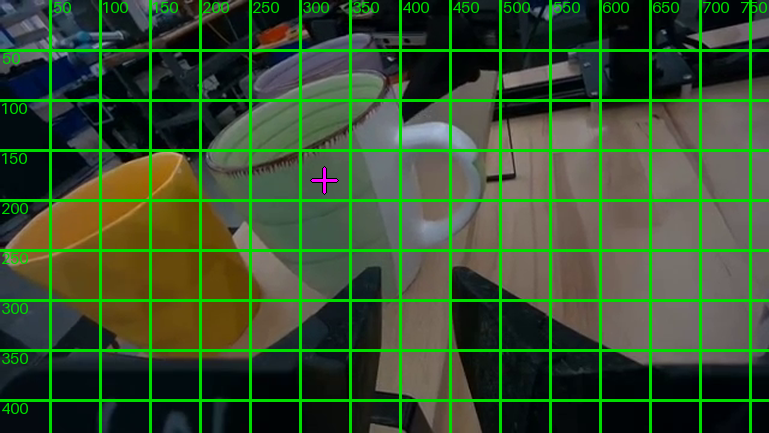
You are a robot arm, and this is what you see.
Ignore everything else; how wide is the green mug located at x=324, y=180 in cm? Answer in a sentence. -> It measures about 10.8 centimeters.
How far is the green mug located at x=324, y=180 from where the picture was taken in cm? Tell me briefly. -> Somewhere near 14.6 centimeters.
